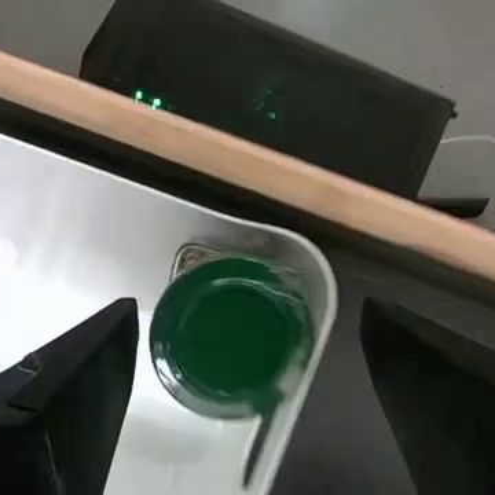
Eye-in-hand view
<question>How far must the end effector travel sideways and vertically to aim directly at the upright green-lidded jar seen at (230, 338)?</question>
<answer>left: 0.7 cm; down: 1.0 cm</answer>
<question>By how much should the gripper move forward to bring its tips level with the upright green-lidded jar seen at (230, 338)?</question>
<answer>0.8 cm</answer>
